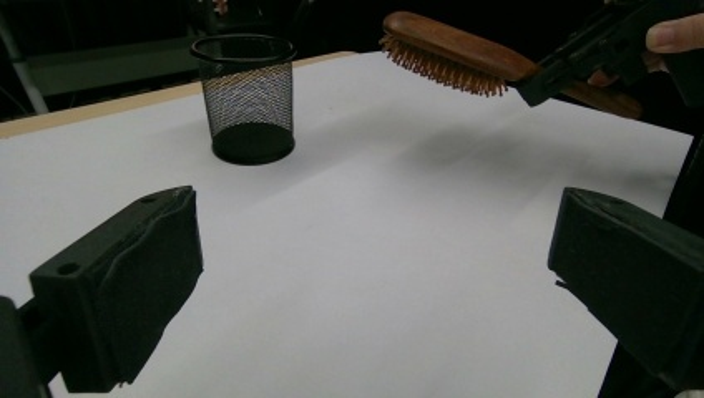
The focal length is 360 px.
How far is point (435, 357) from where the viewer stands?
0.642ft

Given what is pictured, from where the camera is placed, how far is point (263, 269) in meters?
0.239

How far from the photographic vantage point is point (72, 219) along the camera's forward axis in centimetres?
26.4

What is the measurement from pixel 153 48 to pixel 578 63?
179.4 centimetres

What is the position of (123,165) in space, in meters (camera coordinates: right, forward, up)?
(-0.209, 0.329, 0.031)

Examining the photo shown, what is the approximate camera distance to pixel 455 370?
0.623 ft

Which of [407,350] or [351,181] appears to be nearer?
[407,350]

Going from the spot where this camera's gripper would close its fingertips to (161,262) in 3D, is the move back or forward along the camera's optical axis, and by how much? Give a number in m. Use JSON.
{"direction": "back", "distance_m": 0.040}

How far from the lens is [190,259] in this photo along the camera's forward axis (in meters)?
0.083

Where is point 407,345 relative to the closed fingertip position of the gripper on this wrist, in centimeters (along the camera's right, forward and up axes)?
(2.1, 8.8, -7.6)

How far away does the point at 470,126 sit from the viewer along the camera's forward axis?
1.472 feet

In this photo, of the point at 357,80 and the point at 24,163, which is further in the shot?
the point at 357,80

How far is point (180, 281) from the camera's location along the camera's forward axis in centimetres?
7.9

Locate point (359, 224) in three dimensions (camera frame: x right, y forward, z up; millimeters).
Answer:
(7, 283, -21)

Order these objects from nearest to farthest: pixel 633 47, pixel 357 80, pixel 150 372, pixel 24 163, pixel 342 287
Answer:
pixel 150 372 → pixel 342 287 → pixel 633 47 → pixel 24 163 → pixel 357 80

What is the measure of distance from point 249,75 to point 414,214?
0.176 metres

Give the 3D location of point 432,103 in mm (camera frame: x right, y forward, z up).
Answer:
(115, 503, 132)

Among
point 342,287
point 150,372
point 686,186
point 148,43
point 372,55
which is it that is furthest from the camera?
point 148,43

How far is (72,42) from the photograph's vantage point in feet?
4.842

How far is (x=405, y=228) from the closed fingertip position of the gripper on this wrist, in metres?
0.175

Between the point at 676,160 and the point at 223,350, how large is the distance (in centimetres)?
51.7

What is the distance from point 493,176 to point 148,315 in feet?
1.125

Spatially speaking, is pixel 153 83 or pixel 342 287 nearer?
pixel 342 287

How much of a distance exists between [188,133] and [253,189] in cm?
13.5

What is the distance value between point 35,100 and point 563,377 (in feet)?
6.027

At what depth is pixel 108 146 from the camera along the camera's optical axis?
0.353 meters

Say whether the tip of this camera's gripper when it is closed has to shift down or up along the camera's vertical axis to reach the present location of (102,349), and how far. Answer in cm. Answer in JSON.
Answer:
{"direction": "down", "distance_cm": 1.8}
